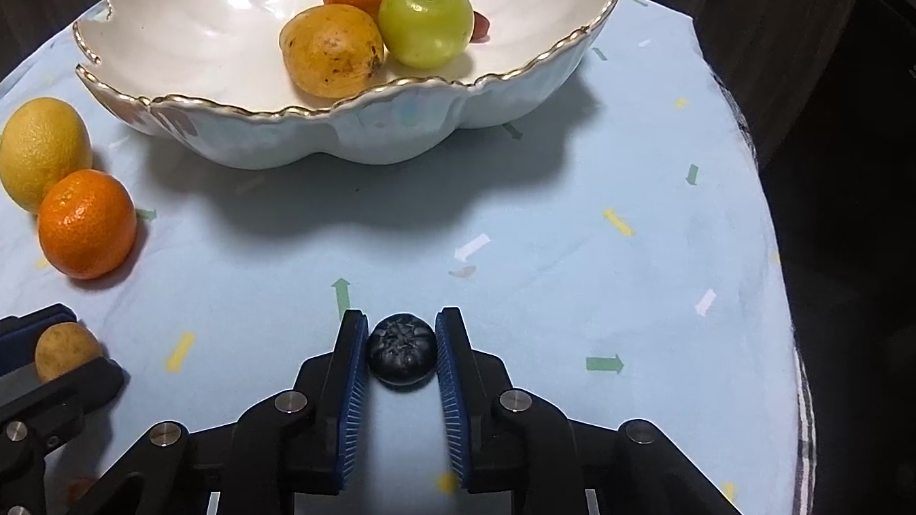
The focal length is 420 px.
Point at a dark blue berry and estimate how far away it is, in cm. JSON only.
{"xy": [401, 350], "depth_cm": 11.3}
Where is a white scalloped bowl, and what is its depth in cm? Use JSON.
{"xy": [231, 124], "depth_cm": 11.0}
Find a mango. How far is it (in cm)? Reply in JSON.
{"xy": [331, 51], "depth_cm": 16.9}
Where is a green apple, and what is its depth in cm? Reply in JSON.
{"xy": [426, 20], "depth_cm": 17.8}
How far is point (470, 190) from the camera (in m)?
0.166
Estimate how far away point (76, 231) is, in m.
0.121
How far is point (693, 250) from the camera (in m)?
0.142
